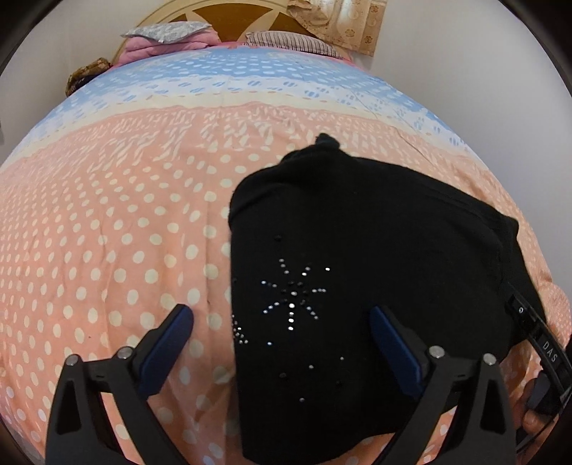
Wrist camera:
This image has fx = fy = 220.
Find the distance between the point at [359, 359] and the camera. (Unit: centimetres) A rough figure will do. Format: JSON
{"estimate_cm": 9}
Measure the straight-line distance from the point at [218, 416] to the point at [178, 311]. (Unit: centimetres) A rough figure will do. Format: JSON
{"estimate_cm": 6}
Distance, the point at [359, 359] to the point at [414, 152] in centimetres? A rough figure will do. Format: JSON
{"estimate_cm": 29}
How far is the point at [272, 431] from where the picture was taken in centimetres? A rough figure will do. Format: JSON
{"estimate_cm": 7}
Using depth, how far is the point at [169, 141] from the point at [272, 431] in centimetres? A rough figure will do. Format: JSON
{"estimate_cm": 27}
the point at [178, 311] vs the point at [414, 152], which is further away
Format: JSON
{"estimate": "point at [414, 152]"}
